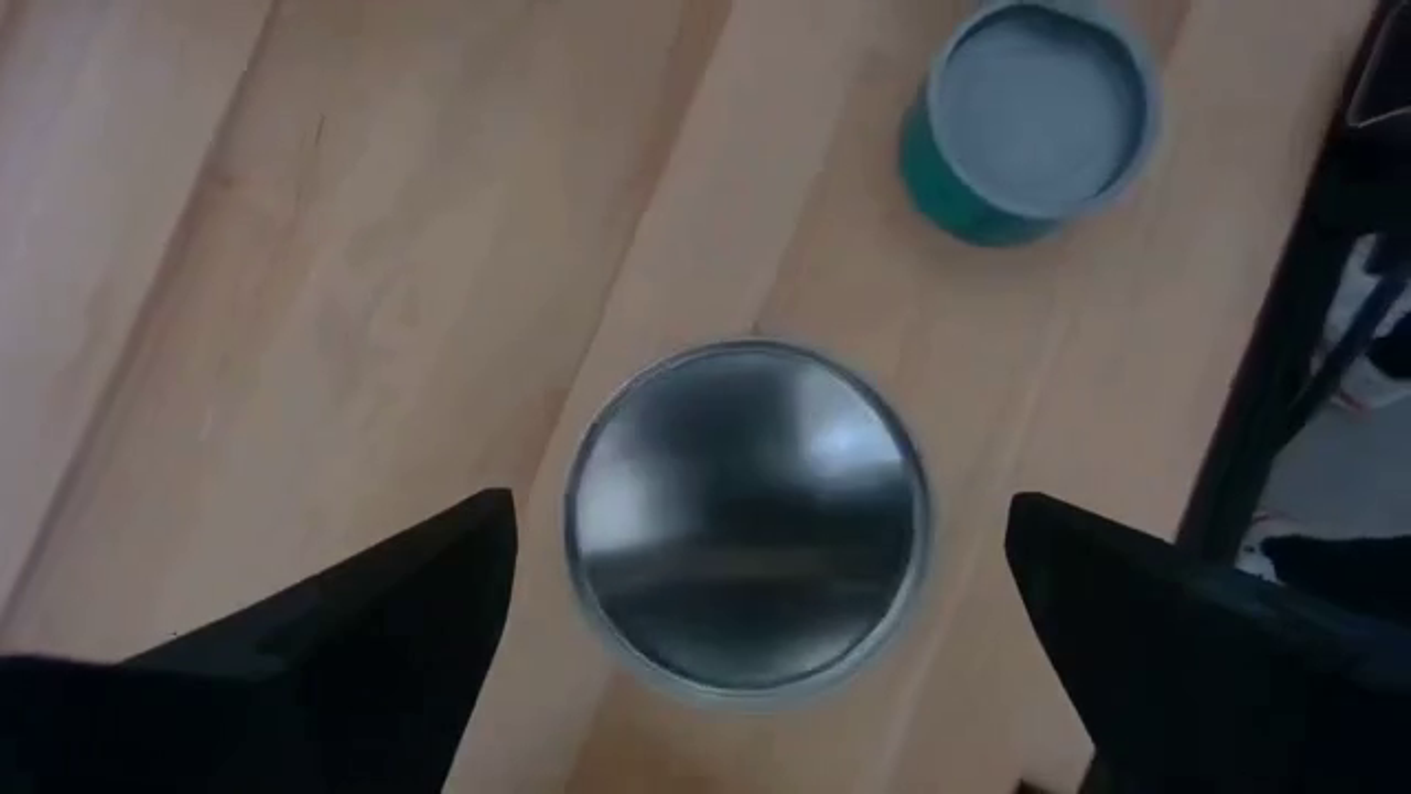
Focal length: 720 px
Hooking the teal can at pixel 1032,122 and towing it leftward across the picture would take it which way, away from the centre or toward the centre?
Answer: Toward the centre.
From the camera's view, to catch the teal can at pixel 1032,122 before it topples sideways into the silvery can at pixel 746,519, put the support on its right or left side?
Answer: Left.
